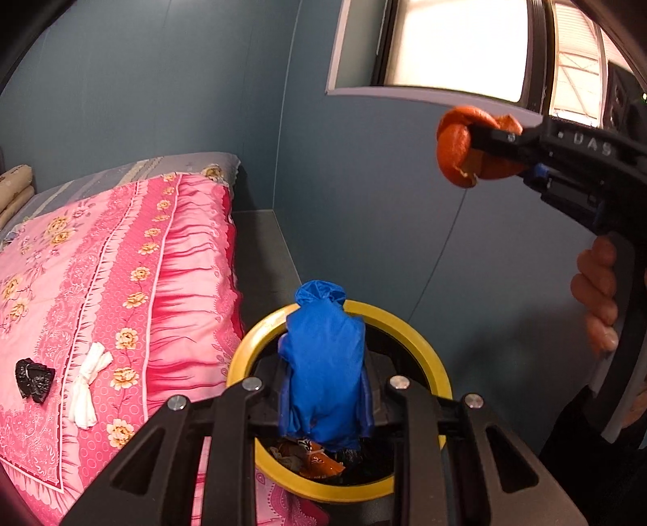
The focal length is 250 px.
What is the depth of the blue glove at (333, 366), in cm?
9.5
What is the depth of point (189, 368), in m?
0.304
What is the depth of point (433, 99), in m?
0.330
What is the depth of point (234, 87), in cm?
117.3
